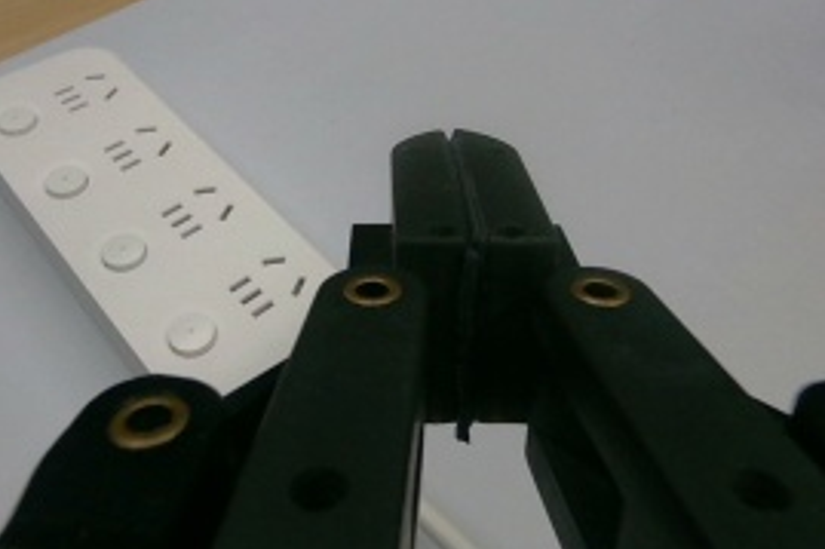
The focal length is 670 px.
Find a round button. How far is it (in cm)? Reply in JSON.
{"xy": [191, 332], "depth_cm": 20.5}
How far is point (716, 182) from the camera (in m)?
0.32
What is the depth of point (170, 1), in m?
0.38
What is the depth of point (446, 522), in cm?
18.7
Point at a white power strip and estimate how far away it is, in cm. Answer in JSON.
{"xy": [197, 271], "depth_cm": 22.2}
